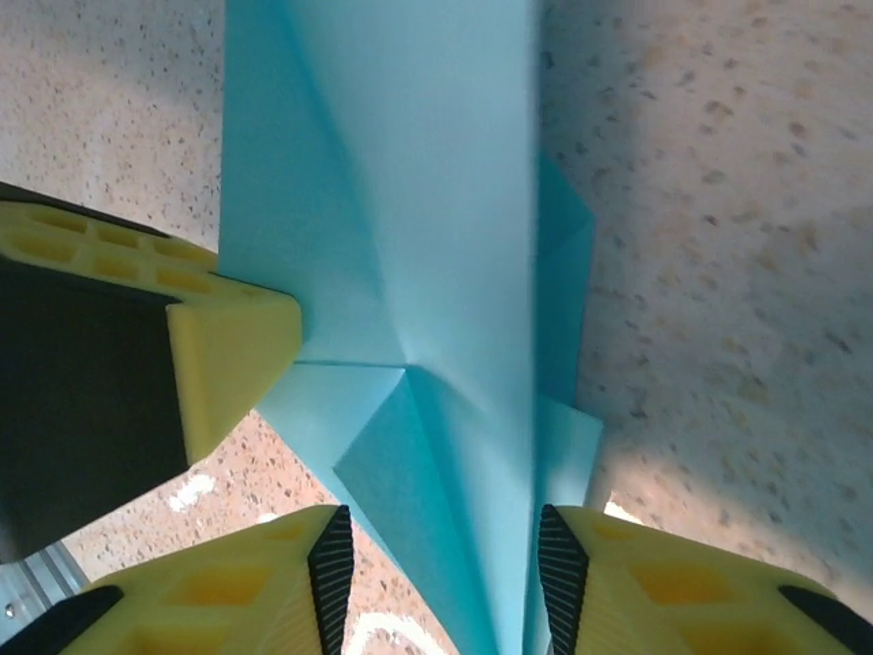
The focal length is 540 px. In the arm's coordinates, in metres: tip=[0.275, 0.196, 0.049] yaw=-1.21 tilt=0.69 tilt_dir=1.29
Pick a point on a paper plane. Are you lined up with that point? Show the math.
Paper plane: at (423, 205)
Spot straight below the gripper: (520, 482)
Offset right in the image: about -0.020 m
Offset up in the image: about 0.061 m
Image right, in the arm's axes = (cos(yaw), sin(yaw)) = (cos(-1.21), sin(-1.21)) = (0.353, -0.936)
Image up, in the arm's axes = (-sin(yaw), cos(yaw)) = (0.936, 0.353)
Move = offset right * image right + offset up * image up = -0.020 * (0.353, -0.936) + 0.061 * (0.936, 0.353) = (0.050, 0.040) m
Goal = tip + move = (0.275, 0.196) + (0.050, 0.040) = (0.325, 0.236) m
Length of the move = sqrt(0.050^2 + 0.040^2) = 0.064 m
Lined up (within 0.02 m)? 0.064 >= 0.02, so no
